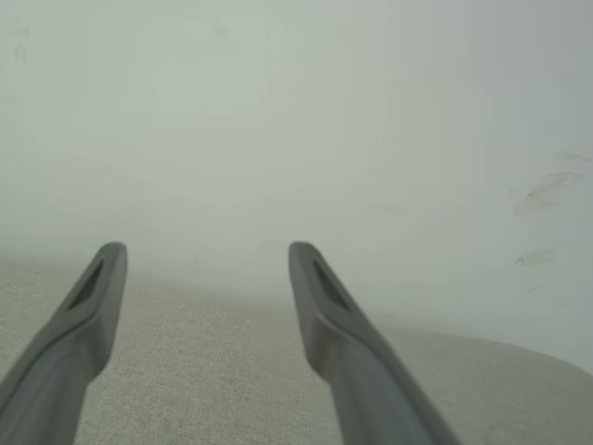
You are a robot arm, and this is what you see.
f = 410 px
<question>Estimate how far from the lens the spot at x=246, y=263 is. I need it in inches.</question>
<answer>26.2 inches</answer>
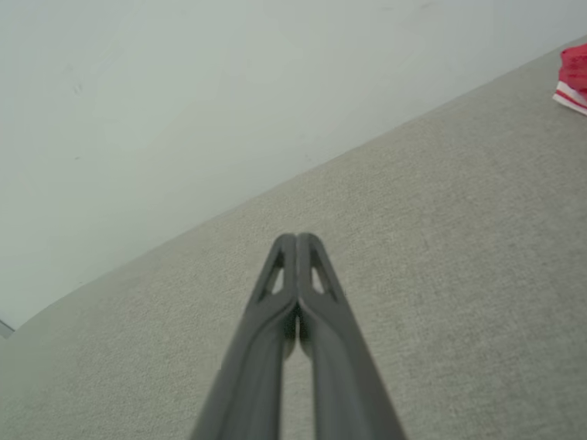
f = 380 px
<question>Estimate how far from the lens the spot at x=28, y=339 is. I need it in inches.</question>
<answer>23.1 inches</answer>
